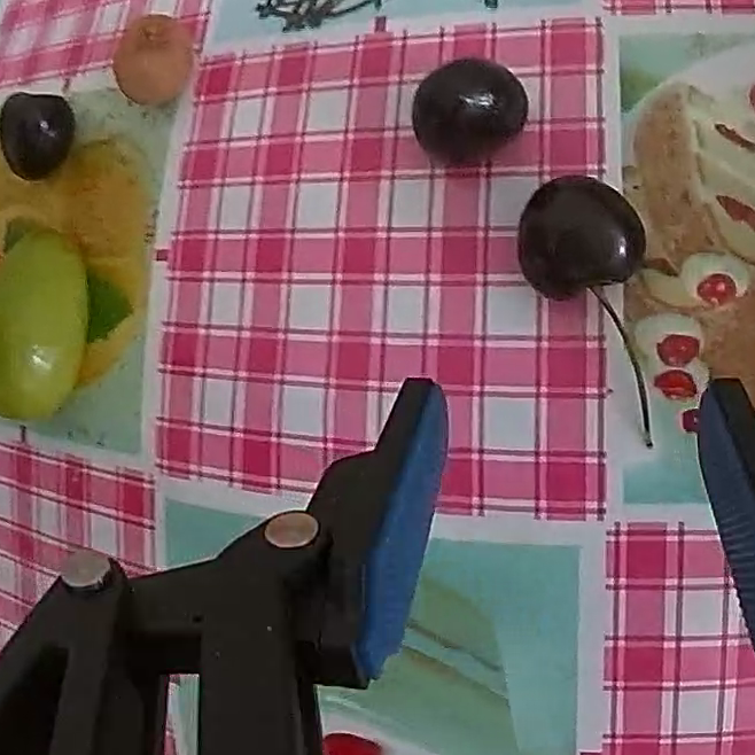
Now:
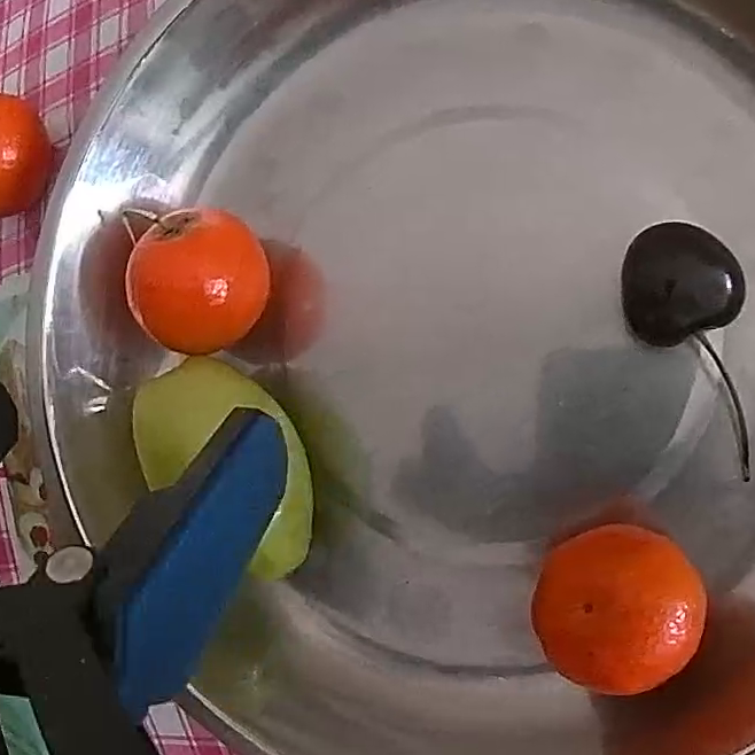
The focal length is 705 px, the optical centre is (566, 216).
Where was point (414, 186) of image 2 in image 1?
out of view
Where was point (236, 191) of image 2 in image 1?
out of view
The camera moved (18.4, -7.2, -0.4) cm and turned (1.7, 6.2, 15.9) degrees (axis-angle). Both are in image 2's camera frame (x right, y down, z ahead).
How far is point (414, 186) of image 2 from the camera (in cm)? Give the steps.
Match in image 1: out of view, so can't triangulate
Depth: about 17.7 cm
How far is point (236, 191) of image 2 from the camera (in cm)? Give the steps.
Match in image 1: out of view, so can't triangulate
Depth: about 17.9 cm
